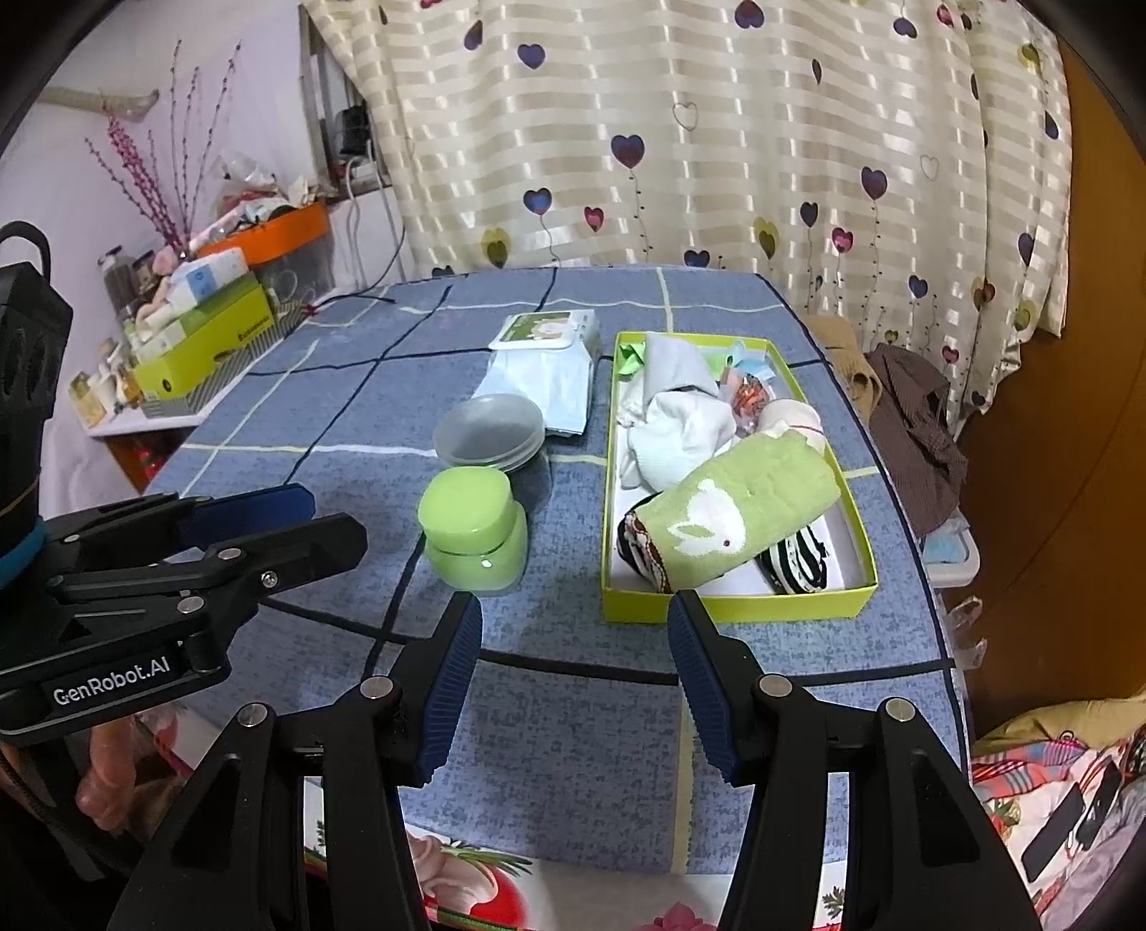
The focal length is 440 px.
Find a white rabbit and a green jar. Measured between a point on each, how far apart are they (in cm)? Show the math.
White rabbit: pixel (714, 512), depth ~ 21.0 cm
Green jar: pixel (471, 518), depth ~ 21.3 cm
Gap across the image ~ 12.0 cm
Depth gap = 21.3 - 21.0 = 0.3 cm
Total distance = sqrt(gap across the image**2 + depth gap**2) = sqrt(12.0**2 + 0.3**2) = 12.0 cm
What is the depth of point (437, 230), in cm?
66.2
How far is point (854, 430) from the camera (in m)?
0.31
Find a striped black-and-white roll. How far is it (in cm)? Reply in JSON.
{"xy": [793, 563], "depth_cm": 20.6}
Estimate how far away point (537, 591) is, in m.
0.25
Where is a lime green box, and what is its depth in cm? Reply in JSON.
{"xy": [630, 606], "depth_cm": 21.4}
